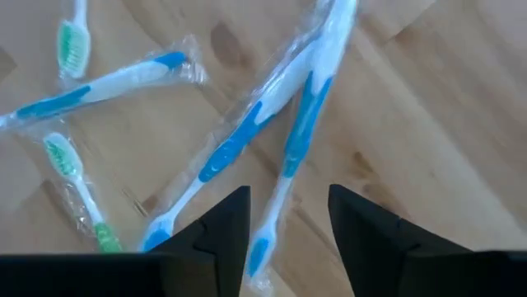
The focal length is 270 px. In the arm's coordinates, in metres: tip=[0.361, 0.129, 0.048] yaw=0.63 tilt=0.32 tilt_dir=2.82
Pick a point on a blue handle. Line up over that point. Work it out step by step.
Blue handle: at (300, 135)
Where the gripper would land: (302, 170)
Gap right in the picture ≈ 0.000 m
Gap up in the picture ≈ 0.021 m
Picture right, in the arm's axes = (cos(yaw), sin(yaw)) = (cos(0.63), sin(0.63)) = (0.808, 0.589)
Picture up, in the arm's axes = (-sin(yaw), cos(yaw)) = (-0.589, 0.808)
Move = gap right · picture right + gap up · picture up = 0.000 · (0.808, 0.589) + 0.021 · (-0.589, 0.808) = (-0.012, 0.017) m
Target = tip + move = (0.361, 0.129) + (-0.012, 0.017) = (0.349, 0.146) m
Length of the move = √((-0.012)² + 0.017²) = 0.021 m
Lined up before the move (within 0.02 m)? 0.021 ≥ 0.02, so no
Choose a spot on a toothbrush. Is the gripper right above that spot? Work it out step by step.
Toothbrush: at (64, 159)
Where the gripper would land: (302, 170)
Gap right in the picture ≈ -0.156 m
Gap up in the picture ≈ 0.003 m
Picture right, in the arm's axes = (cos(yaw), sin(yaw)) = (cos(0.63), sin(0.63)) = (0.808, 0.589)
Picture up, in the arm's axes = (-sin(yaw), cos(yaw)) = (-0.589, 0.808)
Move = gap right · picture right + gap up · picture up = -0.156 · (0.808, 0.589) + 0.003 · (-0.589, 0.808) = (-0.128, -0.089) m
Target = tip + move = (0.361, 0.129) + (-0.128, -0.089) = (0.233, 0.040) m
Length of the move = √((-0.128)² + (-0.089)²) = 0.156 m
Lined up (within 0.02 m)? 0.156 ≥ 0.02, so no
